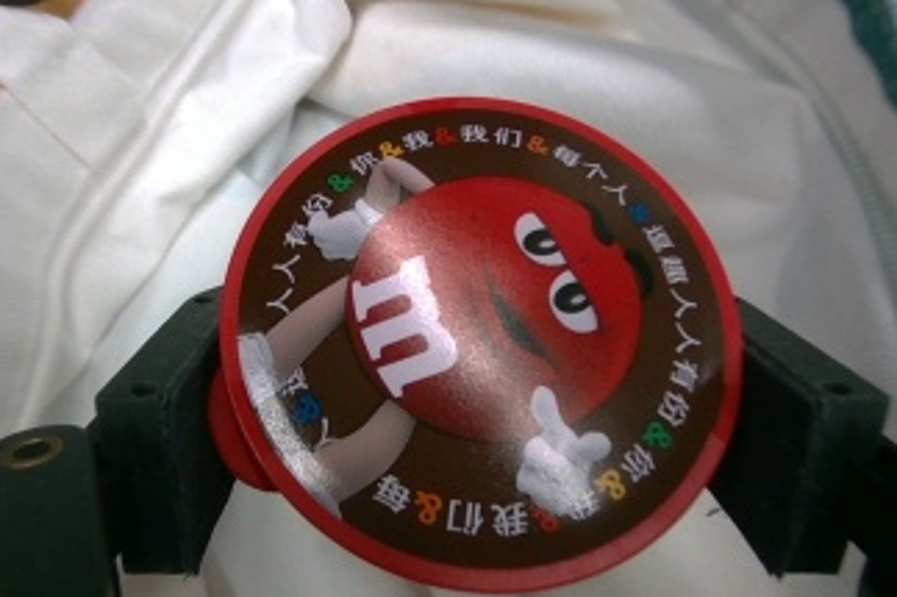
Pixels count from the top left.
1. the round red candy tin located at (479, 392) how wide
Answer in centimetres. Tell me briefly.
6.5 centimeters
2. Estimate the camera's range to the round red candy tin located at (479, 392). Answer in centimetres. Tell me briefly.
Approximately 7.3 centimeters.
